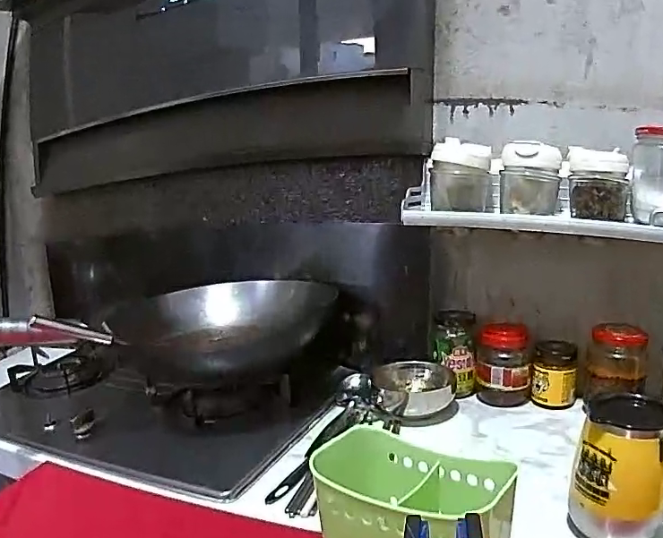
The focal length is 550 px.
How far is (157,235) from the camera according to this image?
1.08 meters

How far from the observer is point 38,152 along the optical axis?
113.5 centimetres

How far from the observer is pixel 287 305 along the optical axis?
2.920 ft

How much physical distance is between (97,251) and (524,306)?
2.943 feet

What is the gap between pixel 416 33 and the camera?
0.76 m

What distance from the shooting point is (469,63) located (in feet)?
2.59

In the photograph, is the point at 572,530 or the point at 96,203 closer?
the point at 572,530

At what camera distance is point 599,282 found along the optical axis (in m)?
0.75

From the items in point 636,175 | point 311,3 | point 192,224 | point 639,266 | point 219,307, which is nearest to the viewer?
point 636,175

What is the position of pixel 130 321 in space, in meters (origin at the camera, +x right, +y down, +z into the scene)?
(-0.326, 0.070, 0.850)

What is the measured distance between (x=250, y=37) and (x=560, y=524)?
843mm

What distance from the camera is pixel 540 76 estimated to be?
74.9cm

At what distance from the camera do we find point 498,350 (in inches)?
30.23

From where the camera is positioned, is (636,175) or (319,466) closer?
(319,466)

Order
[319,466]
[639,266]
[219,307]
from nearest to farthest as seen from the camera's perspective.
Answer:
[319,466]
[639,266]
[219,307]

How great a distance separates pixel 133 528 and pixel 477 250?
24.23 inches

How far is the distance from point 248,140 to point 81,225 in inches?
19.75

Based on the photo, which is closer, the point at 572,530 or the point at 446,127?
the point at 572,530

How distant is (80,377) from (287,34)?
69.6cm

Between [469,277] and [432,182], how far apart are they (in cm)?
17.7

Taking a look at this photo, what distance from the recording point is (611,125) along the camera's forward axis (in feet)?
2.35

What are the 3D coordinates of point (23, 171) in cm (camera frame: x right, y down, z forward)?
(-78.9, -28.8, 124.6)

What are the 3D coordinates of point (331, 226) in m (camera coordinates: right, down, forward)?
(0.000, -0.072, 0.921)
